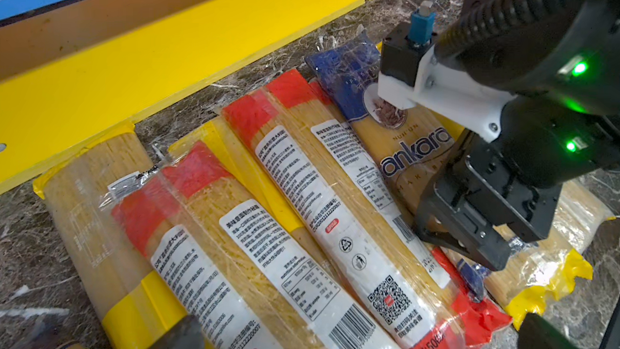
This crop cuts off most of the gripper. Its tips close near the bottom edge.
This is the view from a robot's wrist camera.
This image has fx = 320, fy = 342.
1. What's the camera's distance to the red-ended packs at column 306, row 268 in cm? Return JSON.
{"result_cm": 22.0}
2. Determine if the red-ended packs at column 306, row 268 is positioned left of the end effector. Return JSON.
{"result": true}
